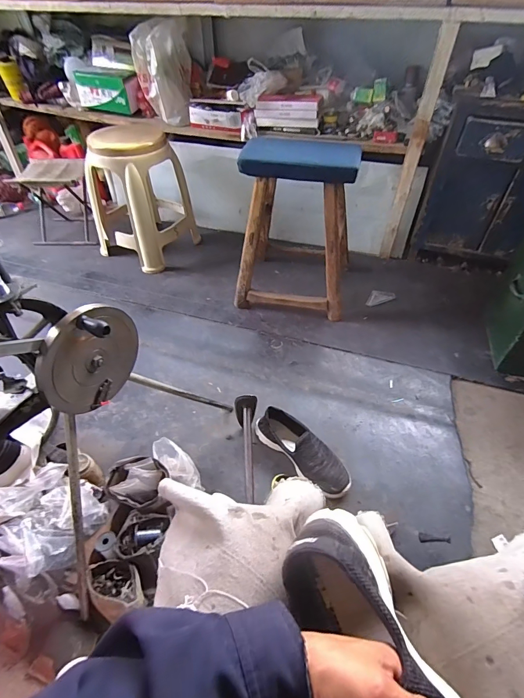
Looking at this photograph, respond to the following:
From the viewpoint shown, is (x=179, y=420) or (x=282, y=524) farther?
(x=179, y=420)

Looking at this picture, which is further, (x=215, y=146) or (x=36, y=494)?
(x=215, y=146)

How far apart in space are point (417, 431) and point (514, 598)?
624mm

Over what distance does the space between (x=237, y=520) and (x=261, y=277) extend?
1050mm

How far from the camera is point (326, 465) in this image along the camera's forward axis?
811mm

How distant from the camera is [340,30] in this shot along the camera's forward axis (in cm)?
116.7

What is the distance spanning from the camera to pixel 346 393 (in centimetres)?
101.5

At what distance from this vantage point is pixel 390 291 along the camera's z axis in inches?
51.00

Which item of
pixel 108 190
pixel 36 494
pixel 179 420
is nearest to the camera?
pixel 36 494

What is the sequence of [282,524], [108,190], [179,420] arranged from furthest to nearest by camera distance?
1. [108,190]
2. [179,420]
3. [282,524]

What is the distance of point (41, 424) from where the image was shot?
2.729 ft

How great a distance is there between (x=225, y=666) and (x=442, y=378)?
98.0 centimetres

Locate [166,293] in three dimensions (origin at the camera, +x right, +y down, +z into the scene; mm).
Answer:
(-333, -193, 1261)

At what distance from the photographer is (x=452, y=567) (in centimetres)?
38.2

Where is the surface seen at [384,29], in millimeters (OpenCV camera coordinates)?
(390, -1020, 1154)

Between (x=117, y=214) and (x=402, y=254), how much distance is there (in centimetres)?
112.1

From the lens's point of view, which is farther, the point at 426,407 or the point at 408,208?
the point at 408,208

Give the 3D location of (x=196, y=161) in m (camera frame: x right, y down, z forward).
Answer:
(-0.251, -0.716, 1.379)

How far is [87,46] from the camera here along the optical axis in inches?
51.32

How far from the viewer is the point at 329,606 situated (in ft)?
1.184

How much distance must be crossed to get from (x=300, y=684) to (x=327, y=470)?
565mm

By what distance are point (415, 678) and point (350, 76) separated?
1528 mm

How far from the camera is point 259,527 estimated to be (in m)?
0.399
